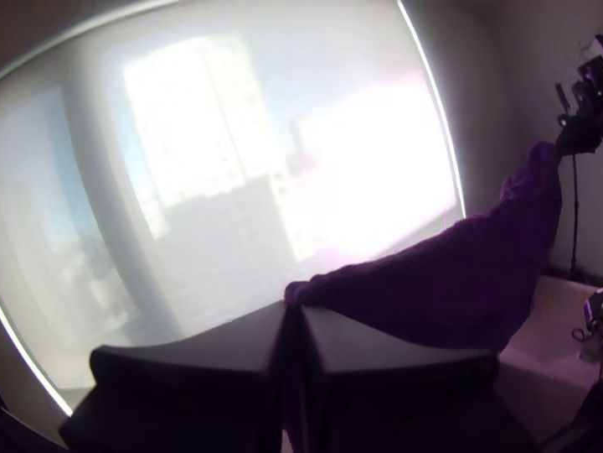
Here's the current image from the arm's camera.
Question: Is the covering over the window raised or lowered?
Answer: Lowered

Question: How much distance lies between the point @ (x=439, y=285) and the point at (x=121, y=293), point to point (inches)?
Answer: 31.4

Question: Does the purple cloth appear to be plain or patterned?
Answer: The purple cloth appears to be plain, with no visible pattern.

Question: Please report the distance between the lens and the point at (x=274, y=215). In inches, please.
Answer: 33.7

Question: What's the extra depth of the point at (x=353, y=131) beyond the point @ (x=439, y=285) (inches)?
Answer: 32.0

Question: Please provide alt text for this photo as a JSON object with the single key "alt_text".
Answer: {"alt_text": "A tilted view from a gripper camera showing a purple cloth held up in front of a bright window with a sheer covering, with buildings visible outside."}

